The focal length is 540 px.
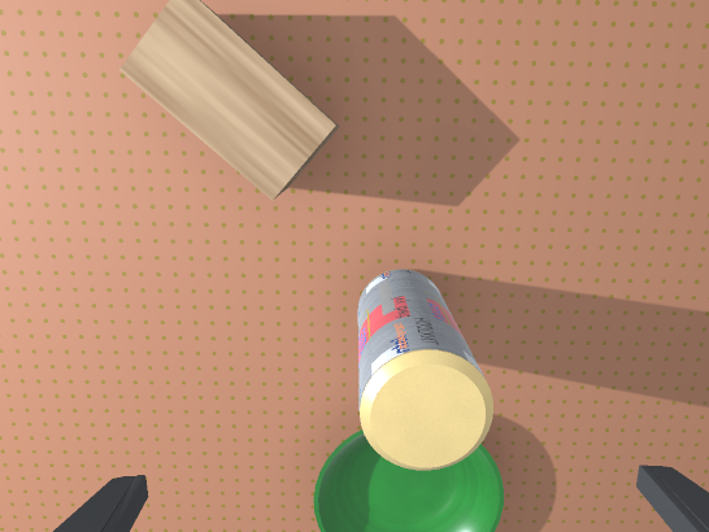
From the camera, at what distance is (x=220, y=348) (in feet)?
1.125

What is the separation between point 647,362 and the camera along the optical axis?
345 millimetres

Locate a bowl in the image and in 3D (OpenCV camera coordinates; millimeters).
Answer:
(405, 510), at (36, 170, 368)

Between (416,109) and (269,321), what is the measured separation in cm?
15.6

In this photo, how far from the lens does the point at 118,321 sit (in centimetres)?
33.8

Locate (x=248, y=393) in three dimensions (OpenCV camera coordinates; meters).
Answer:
(-0.070, 0.084, 0.351)

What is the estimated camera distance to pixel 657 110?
0.308 meters

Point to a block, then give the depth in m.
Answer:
(227,94), 0.247 m

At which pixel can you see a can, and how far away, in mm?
(417,375), 202 mm

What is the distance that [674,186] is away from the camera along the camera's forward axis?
31.8cm

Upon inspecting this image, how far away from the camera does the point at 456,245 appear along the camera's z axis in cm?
32.7

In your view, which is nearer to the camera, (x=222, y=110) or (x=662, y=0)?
(x=222, y=110)

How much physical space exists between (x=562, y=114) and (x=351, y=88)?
12.2 centimetres

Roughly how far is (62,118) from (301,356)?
19.7cm

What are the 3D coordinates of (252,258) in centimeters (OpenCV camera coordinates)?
(-6.3, -0.4, 32.9)

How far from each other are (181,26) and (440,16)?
13.9cm

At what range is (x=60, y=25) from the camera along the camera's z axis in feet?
0.975

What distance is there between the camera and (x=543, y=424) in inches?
14.02
